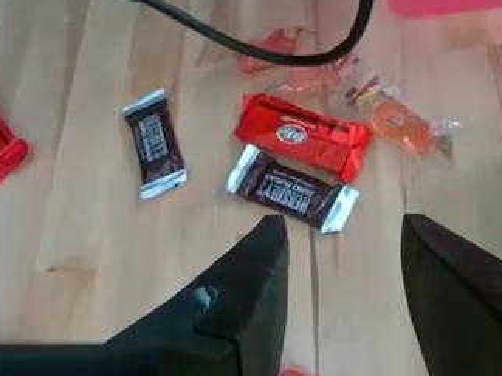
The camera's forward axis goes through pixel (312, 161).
1. Measured from the gripper fingertips, where does the dark wrapper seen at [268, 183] sit? Use cm and the camera axes x right, y down, z forward, and give x, y, z.
(-3.5, -0.3, 19.2)
2. State the position of the red candy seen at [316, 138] relative to the fingertips of the gripper as x, y, z values in cm, with the camera axes being x right, y down, z forward.
(-0.6, -3.0, 19.2)
